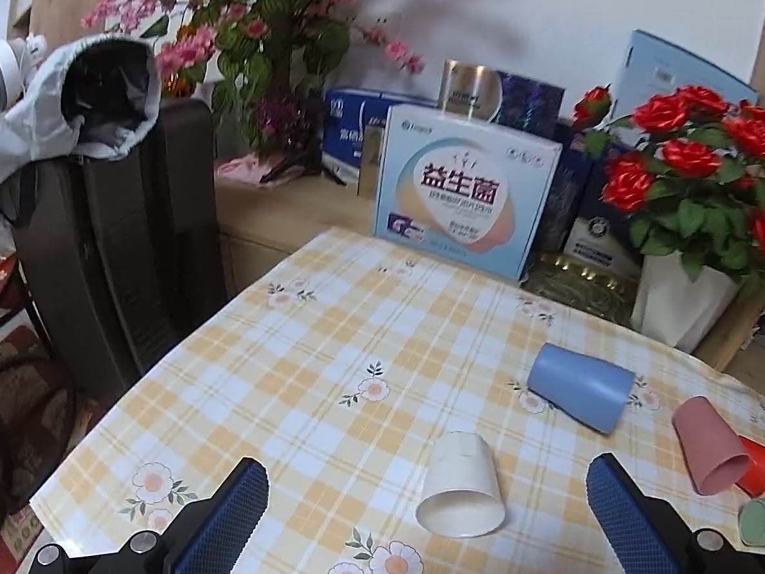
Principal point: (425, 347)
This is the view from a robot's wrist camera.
I need the 3D location of the flowerpot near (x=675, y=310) in the camera's coordinate frame (x right, y down, z forward). What is it in centimeters?
=> [37.5, -5.1, 50.6]
